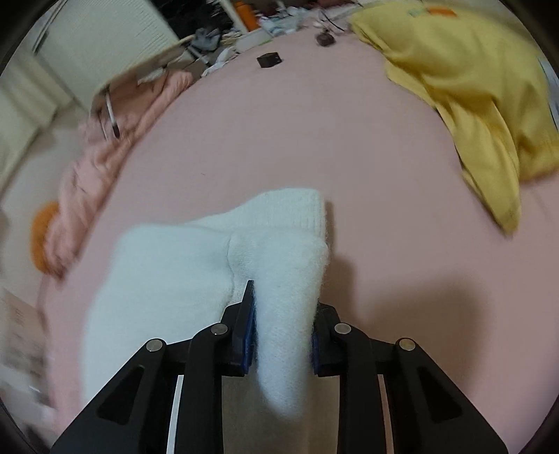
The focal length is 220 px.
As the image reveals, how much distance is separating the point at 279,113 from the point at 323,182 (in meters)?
0.166

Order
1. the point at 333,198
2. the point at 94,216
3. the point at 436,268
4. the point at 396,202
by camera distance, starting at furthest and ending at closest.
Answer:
1. the point at 94,216
2. the point at 333,198
3. the point at 396,202
4. the point at 436,268

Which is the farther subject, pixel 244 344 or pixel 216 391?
pixel 244 344

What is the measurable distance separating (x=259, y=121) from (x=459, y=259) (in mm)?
307

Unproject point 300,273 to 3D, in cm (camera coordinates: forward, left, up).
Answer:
(9.3, -1.0, -1.8)

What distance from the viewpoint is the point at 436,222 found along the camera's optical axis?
127 millimetres

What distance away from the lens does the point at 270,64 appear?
45.0 centimetres

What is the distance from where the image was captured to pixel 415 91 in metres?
0.189

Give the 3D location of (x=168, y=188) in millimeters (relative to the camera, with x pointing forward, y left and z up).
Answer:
(316, 180, 74)

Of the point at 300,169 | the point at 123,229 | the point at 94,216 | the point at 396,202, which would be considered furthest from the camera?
the point at 94,216

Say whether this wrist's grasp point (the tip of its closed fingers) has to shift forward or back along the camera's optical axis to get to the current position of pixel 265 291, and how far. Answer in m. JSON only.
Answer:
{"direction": "back", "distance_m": 0.036}

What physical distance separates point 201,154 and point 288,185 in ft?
0.654

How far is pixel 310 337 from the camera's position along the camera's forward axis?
8.0 centimetres

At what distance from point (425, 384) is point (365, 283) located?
0.090m

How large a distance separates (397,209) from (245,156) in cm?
19.2

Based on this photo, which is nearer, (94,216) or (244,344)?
(244,344)

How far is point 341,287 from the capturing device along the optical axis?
139mm

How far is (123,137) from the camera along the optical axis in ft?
2.095

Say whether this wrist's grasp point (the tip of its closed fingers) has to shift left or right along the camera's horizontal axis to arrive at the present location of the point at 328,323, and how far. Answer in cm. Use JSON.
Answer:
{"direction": "right", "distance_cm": 1.9}

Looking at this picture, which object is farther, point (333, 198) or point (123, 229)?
point (123, 229)

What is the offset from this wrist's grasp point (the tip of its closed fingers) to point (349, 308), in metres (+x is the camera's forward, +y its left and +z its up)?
(0.001, -0.046, -0.013)

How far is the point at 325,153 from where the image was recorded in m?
0.205

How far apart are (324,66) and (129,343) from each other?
1.720 feet

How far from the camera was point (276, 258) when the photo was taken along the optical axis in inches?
4.03

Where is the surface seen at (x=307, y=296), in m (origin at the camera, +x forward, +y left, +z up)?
(0.088, -0.012, -0.027)

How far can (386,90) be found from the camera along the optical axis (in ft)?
0.720

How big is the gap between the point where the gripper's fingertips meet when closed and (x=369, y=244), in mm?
72
